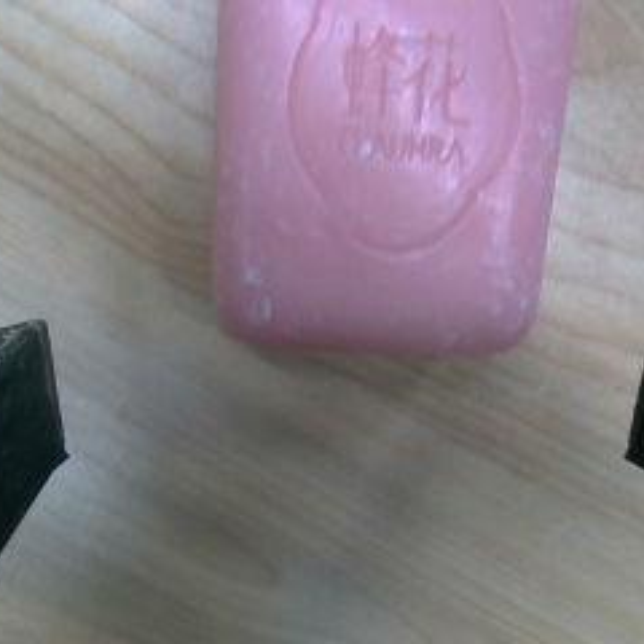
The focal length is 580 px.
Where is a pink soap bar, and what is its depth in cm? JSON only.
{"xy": [395, 173], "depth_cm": 8.1}
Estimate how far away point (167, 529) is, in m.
0.122
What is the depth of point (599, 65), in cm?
10.9
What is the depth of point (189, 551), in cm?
12.4
